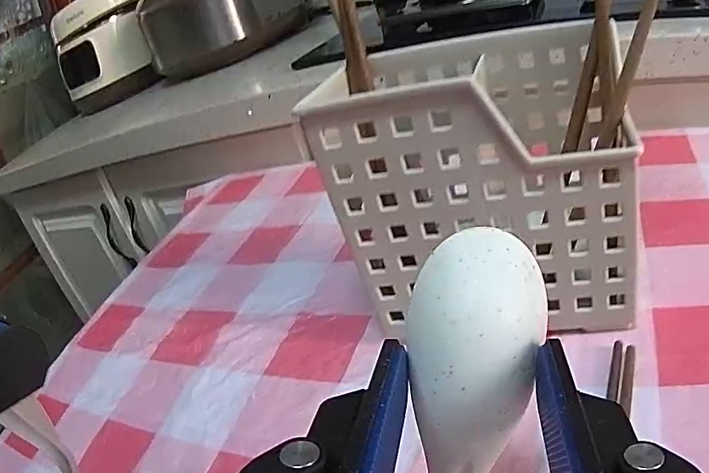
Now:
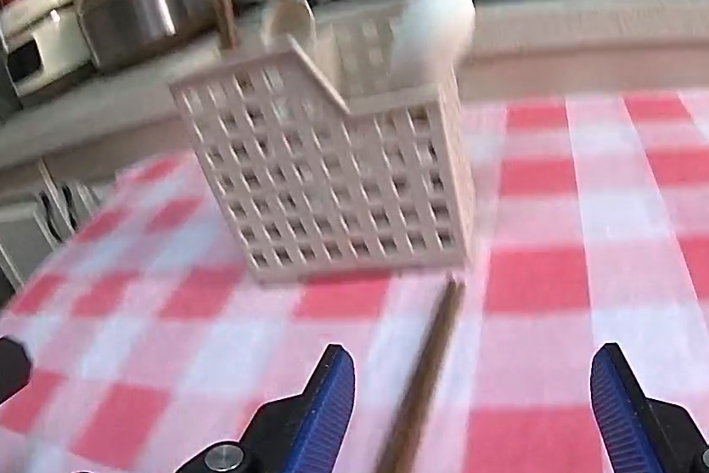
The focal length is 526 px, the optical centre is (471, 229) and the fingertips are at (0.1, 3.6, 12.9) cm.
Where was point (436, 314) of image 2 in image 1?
[610, 384]
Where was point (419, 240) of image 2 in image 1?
[586, 302]
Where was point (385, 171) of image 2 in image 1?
[563, 229]
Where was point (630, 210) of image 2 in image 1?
out of view
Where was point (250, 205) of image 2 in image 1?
[392, 257]
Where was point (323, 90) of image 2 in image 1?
[502, 137]
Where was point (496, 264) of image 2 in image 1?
[660, 325]
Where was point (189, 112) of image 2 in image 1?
[324, 149]
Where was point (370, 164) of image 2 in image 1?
[547, 220]
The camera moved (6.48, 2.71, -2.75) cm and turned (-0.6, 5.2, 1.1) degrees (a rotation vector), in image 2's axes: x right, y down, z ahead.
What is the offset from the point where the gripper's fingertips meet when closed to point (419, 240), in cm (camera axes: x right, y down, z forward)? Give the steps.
Same point in image 1: (586, 302)
Lens distortion: small
Corrected for the turn = (586, 302) rotated by (0.6, -5.2, -1.1) degrees = (538, 294)
Parallax in x = 538 − 419 = 119 px
Pixels from centre = 538 − 471 = 67 px
Depth = (focal length × move right − pixels from centre × move ahead) ÷ parallax = (526 × 6.48 − 67 × (-2.75)) ÷ 119 = (3408.48 − (-184.25)) ÷ 119 = 3592.73 ÷ 119 = 30.2 cm
Right of the camera = (x − centre x) × depth ÷ focal length = (419 − 471) × 30.2 ÷ 526 = -3.0 cm
Down from the camera = (y − centre y) × depth ÷ focal length = (240 − 229) × 30.2 ÷ 526 = 0.6 cm
From the fingertips = (right, down, depth) − fingertips = (-3.0, 0.6, 30.2) − (0.1, 3.6, 12.9) = (-3.1, -3.0, 17.3) cm
If I closed now, would that point be between the fingertips? no
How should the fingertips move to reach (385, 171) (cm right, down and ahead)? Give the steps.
Same point in image 1: (563, 229)
Lens distortion: small
Corrected for the turn = (563, 229) rotated by (0.6, -5.2, -1.1) degrees = (514, 222)
Parallax in x = 514 − 385 = 129 px
Pixels from centre = 514 − 471 = 43 px
Depth = (focal length × move right − pixels from centre × move ahead) ÷ parallax = (526 × 6.48 − 43 × (-2.75)) ÷ 129 = (3408.48 − (-118.25)) ÷ 129 = 3526.73 ÷ 129 = 27.3 cm
Right of the camera = (x − centre x) × depth ÷ focal length = (385 − 471) × 27.3 ÷ 526 = -4.5 cm
Down from the camera = (y − centre y) × depth ÷ focal length = (171 − 229) × 27.3 ÷ 526 = -3.0 cm
From the fingertips = (right, down, depth) − fingertips = (-4.5, -3.0, 27.3) − (0.1, 3.6, 12.9) = (-4.6, -6.6, 14.4) cm
If I closed now, would that point be between the fingertips? no
